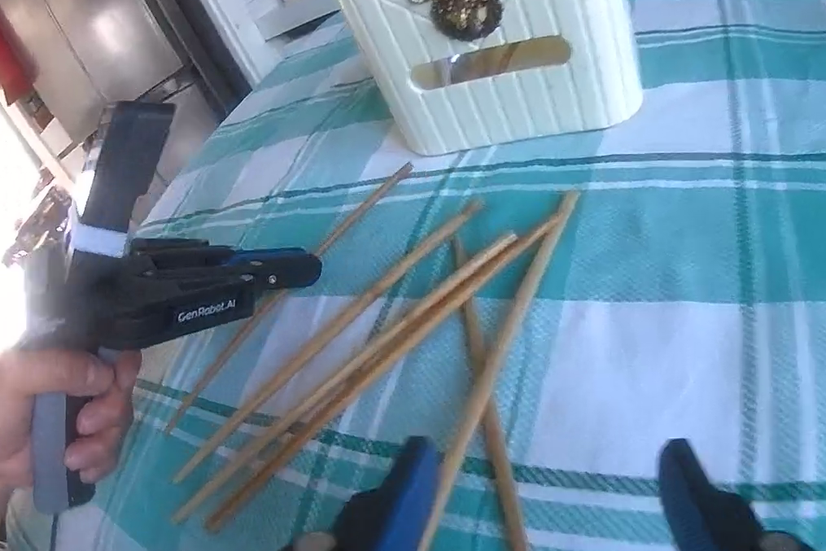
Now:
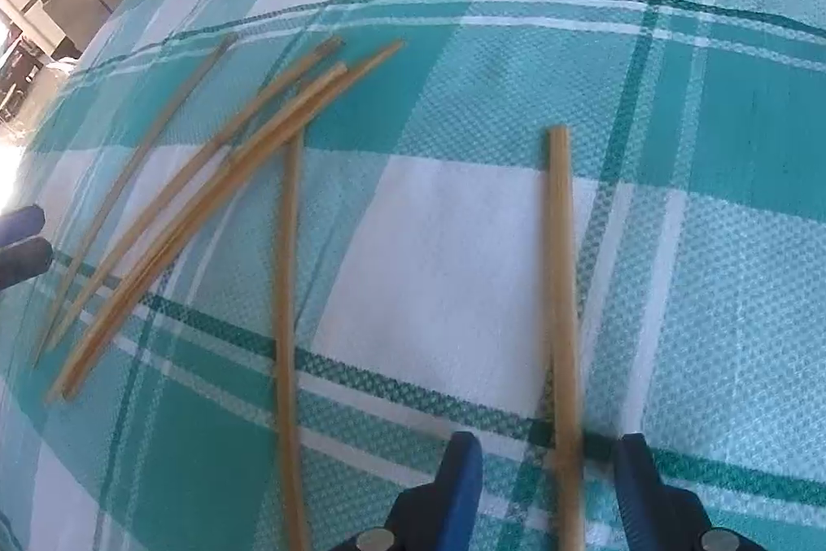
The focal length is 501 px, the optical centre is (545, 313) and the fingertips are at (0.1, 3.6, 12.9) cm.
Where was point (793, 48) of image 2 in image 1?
out of view
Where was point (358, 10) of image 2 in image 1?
[485, 178]
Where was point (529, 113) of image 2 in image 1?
[672, 259]
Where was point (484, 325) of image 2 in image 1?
[684, 422]
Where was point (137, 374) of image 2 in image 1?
[312, 503]
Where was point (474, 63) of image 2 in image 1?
[613, 222]
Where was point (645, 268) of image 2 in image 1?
[792, 358]
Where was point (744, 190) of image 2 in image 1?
out of view
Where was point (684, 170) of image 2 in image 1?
[798, 286]
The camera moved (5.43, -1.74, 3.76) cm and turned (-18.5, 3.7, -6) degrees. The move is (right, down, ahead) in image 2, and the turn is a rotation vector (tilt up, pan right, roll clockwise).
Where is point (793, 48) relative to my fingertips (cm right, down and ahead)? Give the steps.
Same point in image 1: out of view, so can't triangulate
Depth ≈ 15.8 cm
Right of the camera ≈ 9.7 cm
Down from the camera ≈ -10.4 cm
From the fingertips = (right, down, depth) - fingertips = (9.7, -10.4, 15.8) - (0.1, 3.6, 12.9) = (9.6, -14.0, 2.9) cm
Would the fingertips close on that exact spot? no
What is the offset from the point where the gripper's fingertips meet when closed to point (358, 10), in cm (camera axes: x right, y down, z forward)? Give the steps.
Same point in image 1: (485, 178)
Lens distortion: too large to triangulate
Depth ≈ 20.2 cm
Right of the camera ≈ -9.2 cm
Down from the camera ≈ -15.0 cm
From the fingertips = (right, down, depth) - fingertips = (-9.2, -15.0, 20.2) - (0.1, 3.6, 12.9) = (-9.3, -18.6, 7.3) cm
Would the fingertips close on that exact spot? no
